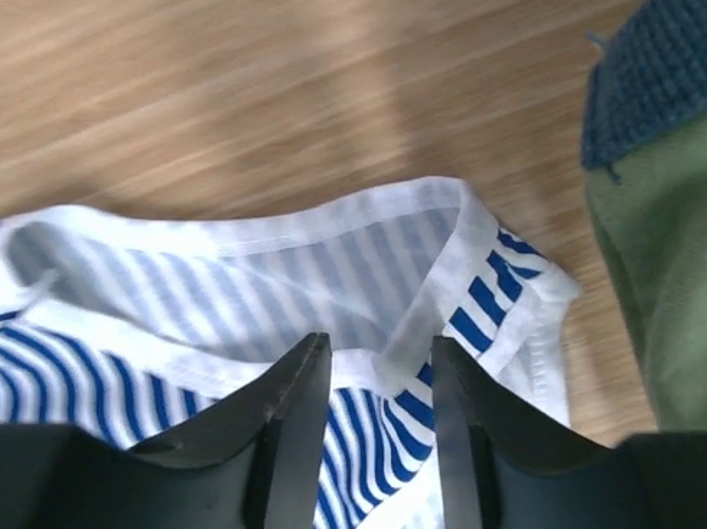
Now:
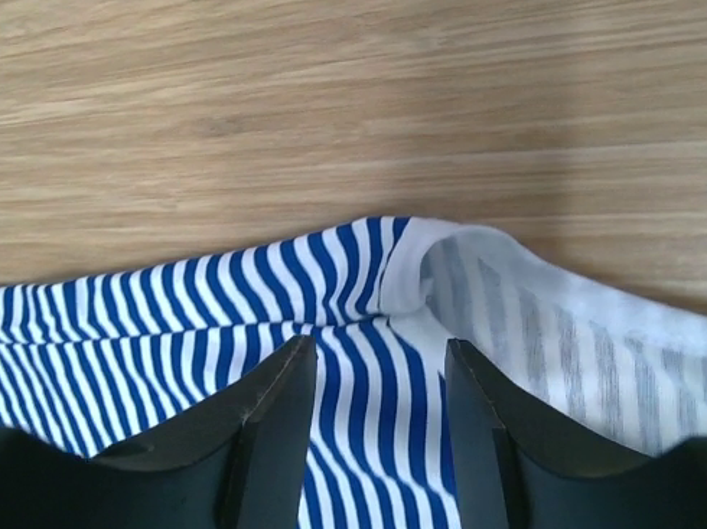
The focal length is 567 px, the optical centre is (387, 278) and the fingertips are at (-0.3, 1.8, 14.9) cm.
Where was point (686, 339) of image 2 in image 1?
[260, 240]
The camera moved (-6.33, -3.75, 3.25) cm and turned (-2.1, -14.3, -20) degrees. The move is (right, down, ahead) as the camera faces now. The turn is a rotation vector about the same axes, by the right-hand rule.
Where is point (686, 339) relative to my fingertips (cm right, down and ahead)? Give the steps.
In image 1: (260, 240)
Lens distortion: small
Corrected for the turn = (260, 240) rotated by (2.1, 14.3, 20) degrees = (424, 204)
Shift in x = 424 - 686 = -262 px
Pixels from centre = 424 - 387 = 37 px
Depth = (focal length * move right - pixels from centre * move ahead) / shift = (567 * (-6.33) - 37 * 3.25) / (-262) = (-3589.11 - 120.25) / (-262) = -3709.36 / (-262) = 14.2 cm
Right of the camera = (x - centre x) * depth / focal length = (686 - 387) * 14.2 / 567 = 7.5 cm
Down from the camera = (y - centre y) * depth / focal length = (339 - 278) * 14.2 / 567 = 1.5 cm
From the fingertips = (right, down, depth) - fingertips = (7.5, 1.5, 14.2) - (-0.3, 1.8, 14.9) = (7.8, -0.3, -0.7) cm
Is that point where the fingertips would close? no
